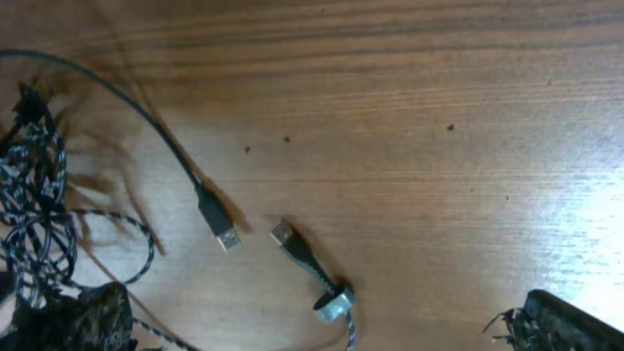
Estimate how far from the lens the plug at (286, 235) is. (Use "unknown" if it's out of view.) 11.0 in.
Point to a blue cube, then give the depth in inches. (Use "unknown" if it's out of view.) unknown
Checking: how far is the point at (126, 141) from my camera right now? 11.2 in.
